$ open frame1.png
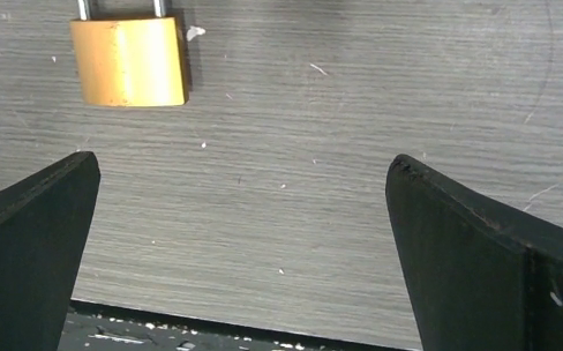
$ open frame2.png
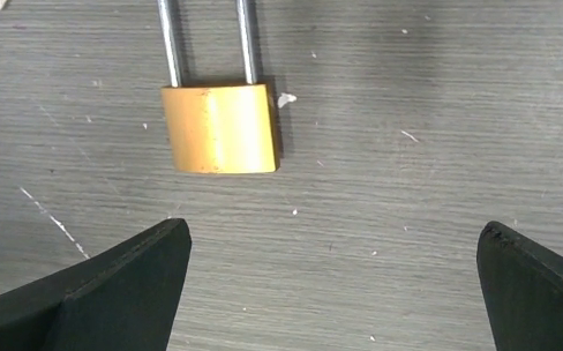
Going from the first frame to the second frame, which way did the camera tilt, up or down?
up
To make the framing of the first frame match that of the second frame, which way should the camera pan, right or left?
left
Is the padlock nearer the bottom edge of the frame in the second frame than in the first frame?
yes
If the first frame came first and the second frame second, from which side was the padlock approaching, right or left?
left
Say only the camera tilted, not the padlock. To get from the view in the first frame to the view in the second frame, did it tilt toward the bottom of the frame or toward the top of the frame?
toward the top of the frame
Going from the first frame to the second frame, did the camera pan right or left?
left
